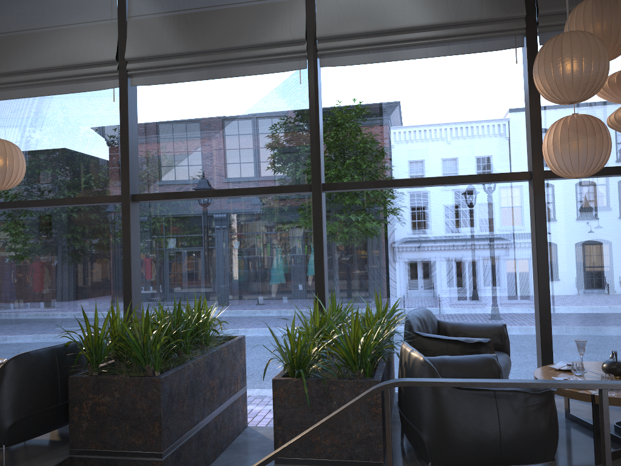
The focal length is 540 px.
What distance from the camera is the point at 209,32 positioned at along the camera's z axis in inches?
219

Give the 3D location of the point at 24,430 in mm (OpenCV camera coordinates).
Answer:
(-1900, 1312, 3573)

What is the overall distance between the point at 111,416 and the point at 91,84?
3.75 m

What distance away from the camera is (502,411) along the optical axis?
2.91 metres

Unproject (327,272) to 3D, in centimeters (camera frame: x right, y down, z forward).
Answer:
(17, 40, 544)

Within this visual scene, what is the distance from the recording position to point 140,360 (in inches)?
147

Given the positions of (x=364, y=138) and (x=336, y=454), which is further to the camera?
(x=364, y=138)

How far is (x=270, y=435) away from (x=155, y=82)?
149 inches

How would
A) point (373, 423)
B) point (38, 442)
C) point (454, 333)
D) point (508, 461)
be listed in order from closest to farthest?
point (508, 461) → point (373, 423) → point (38, 442) → point (454, 333)

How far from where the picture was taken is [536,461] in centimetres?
293

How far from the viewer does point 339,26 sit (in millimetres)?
5288

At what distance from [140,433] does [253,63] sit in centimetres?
367

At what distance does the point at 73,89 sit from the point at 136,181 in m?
1.24

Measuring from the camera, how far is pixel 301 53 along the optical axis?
540 centimetres

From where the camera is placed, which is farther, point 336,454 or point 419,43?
point 419,43

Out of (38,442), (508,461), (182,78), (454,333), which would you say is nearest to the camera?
(508,461)

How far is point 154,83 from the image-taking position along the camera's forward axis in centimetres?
573

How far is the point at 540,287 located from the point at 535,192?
2.85 ft

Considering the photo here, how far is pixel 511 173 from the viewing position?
197 inches

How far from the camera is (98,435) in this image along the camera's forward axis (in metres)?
3.70

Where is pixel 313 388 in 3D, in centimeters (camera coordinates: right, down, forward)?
(2, 99, 342)

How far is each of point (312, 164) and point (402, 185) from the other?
2.97 ft

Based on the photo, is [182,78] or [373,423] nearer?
[373,423]
